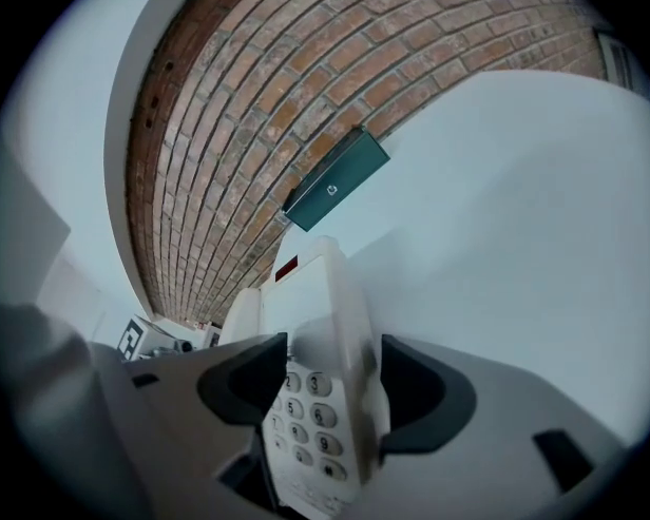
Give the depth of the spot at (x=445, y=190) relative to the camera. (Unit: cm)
I'd say 15.4 cm.
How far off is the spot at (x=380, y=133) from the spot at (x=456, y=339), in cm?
Roughly 45.4 cm.
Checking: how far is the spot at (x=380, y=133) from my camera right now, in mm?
331 mm from the camera.
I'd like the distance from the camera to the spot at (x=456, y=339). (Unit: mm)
I'd say 93 mm.
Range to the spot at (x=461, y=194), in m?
Roughly 0.136 m.
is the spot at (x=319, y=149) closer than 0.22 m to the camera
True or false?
false
